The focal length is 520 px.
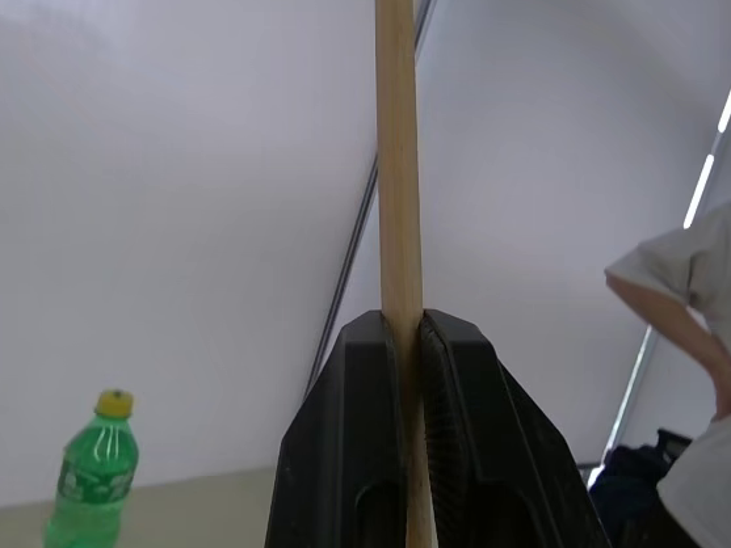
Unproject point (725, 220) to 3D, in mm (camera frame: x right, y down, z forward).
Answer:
(641, -95, 928)

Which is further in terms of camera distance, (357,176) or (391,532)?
(357,176)

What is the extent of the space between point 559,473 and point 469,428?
0.012 m

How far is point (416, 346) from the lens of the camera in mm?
93

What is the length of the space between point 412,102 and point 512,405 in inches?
2.43

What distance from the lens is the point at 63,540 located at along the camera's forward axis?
17.88 inches

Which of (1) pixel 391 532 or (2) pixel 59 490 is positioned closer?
(1) pixel 391 532

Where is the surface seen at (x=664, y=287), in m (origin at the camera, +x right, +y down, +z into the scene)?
(0.528, 0.024, 0.917)

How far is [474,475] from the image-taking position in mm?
60

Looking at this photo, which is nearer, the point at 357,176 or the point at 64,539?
the point at 64,539

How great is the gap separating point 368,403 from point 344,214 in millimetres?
734

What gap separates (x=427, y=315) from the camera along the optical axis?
0.307 feet

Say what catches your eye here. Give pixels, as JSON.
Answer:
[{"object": "person", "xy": [708, 367]}]

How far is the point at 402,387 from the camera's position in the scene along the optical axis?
0.091 m

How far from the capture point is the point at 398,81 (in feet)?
0.333

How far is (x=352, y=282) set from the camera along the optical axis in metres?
0.819

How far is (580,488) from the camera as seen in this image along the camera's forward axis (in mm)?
61
